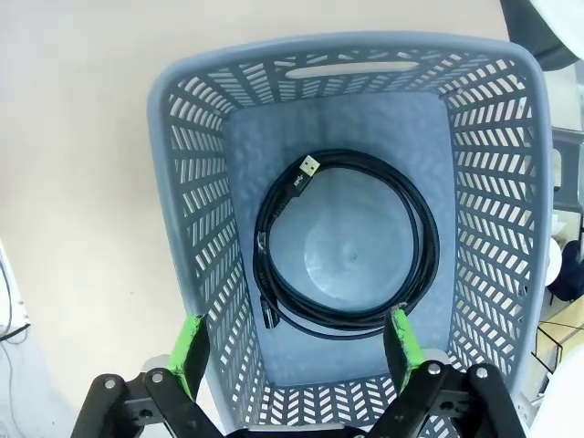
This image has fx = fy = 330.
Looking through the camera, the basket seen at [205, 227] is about 20.3 centimeters away.
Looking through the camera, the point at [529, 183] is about 17.0 centimeters away.
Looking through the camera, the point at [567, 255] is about 110.4 centimeters away.
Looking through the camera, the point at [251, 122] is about 26.5 centimeters away.
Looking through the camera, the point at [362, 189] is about 28.0 centimeters away.
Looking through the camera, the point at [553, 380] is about 36.6 centimeters away.
